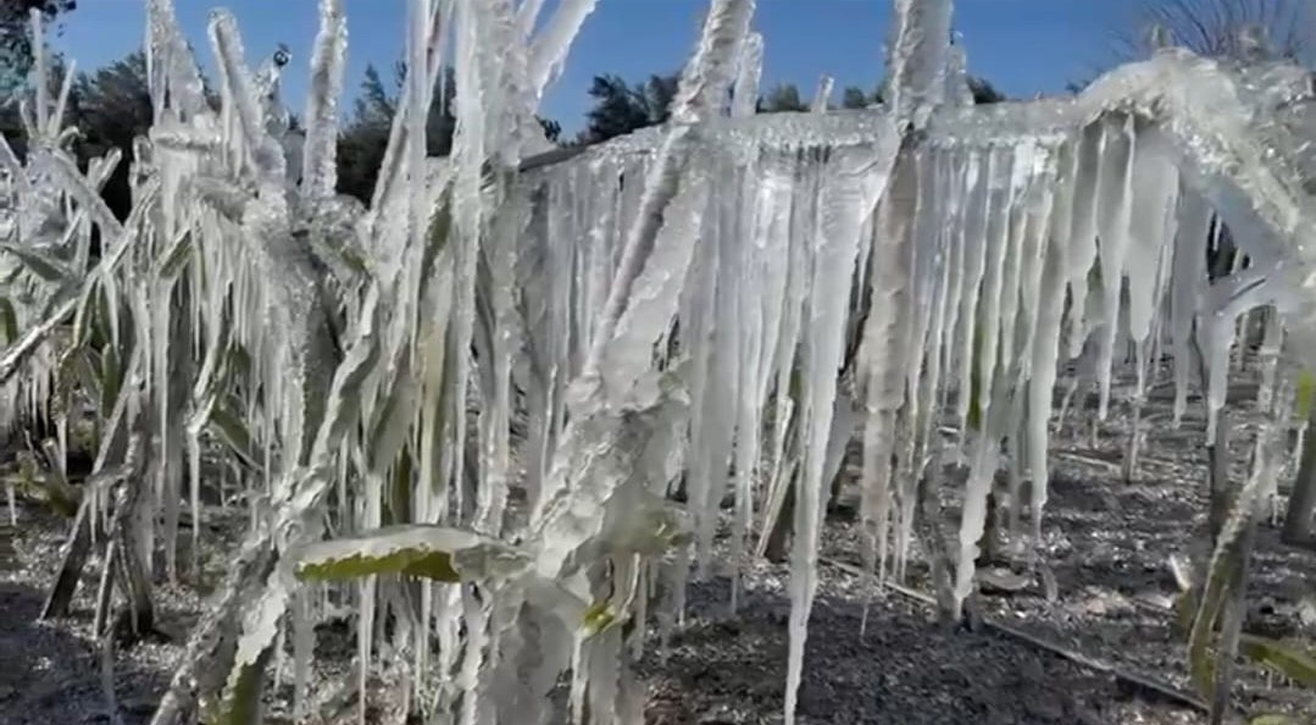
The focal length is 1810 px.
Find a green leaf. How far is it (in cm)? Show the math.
Position in the image: (411, 555)
Opposite edges: (298, 558), (527, 555)
Apparent size = sqrt((527 - 298)**2 + (558 - 555)**2) = 229 px
Physical size ~ 19.8 cm
Distance = focal length * physical size / apparent size = 1810 * 19.8 / 229 = 156.5 cm
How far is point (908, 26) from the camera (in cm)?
144.3
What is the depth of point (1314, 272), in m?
1.26
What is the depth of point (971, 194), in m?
1.50
